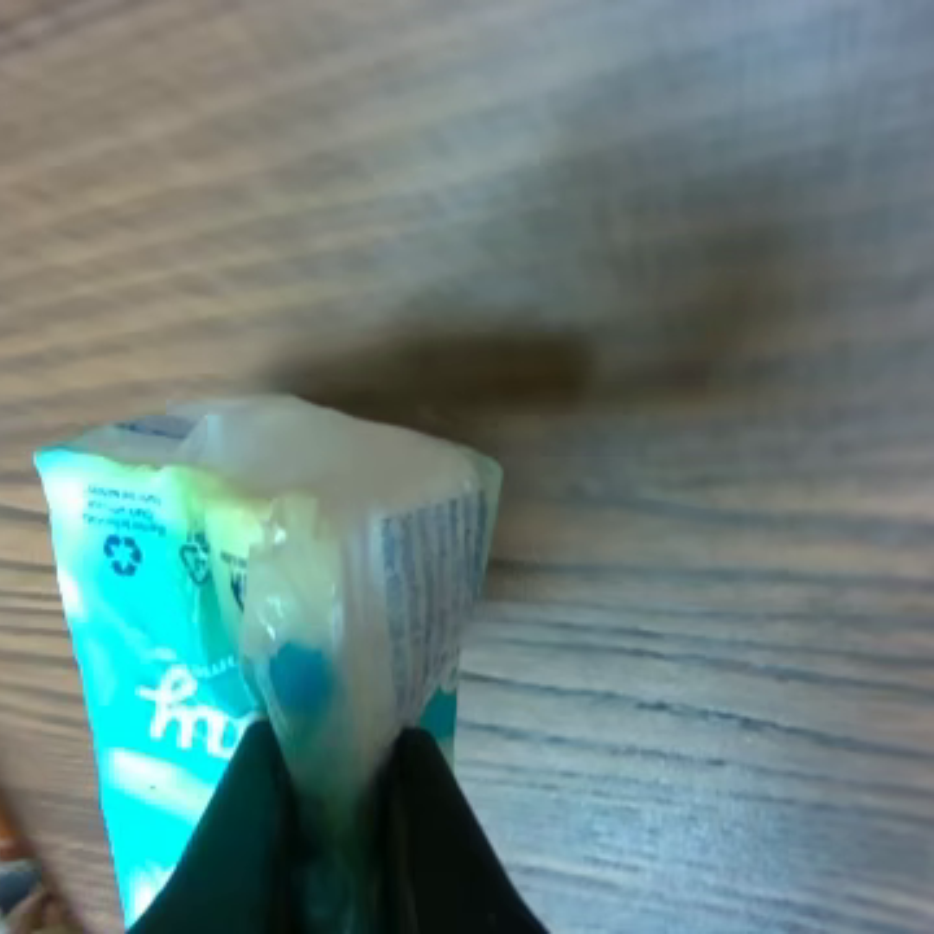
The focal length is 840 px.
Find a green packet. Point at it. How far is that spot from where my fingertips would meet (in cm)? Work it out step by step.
Where the fingertips would meet: pixel (364, 772), depth ~ 9.5 cm
Green packet: pixel (273, 527), depth ~ 8.0 cm
Forward = object depth - fingertip depth = 8.0 - 9.5 = -1.5 cm
Right of the fingertips ~ -0.9 cm
Down from the fingertips ~ -2.9 cm
Distance = sqrt(forward**2 + right**2 + down**2) = sqrt((-1.5)**2 + (-0.9)**2 + (-2.9)**2) = 3.4 cm
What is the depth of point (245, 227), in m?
0.14
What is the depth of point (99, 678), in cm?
10.6
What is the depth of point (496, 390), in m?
0.13
